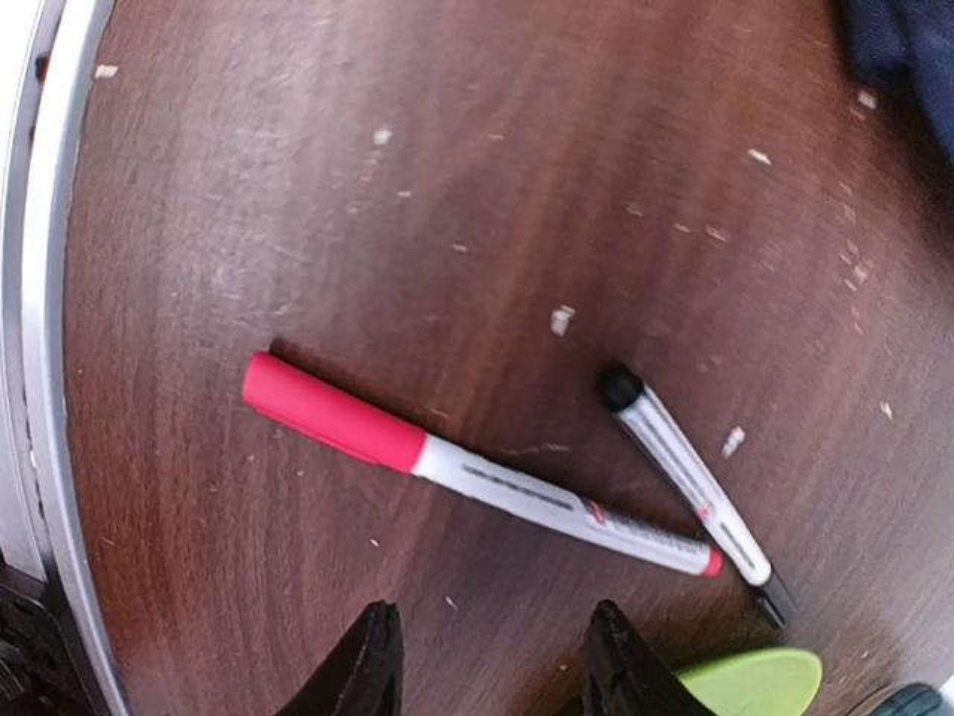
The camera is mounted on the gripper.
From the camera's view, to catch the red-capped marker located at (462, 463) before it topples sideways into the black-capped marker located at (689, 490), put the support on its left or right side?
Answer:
right
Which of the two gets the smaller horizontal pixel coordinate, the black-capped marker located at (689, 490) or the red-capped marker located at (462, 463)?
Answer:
the red-capped marker
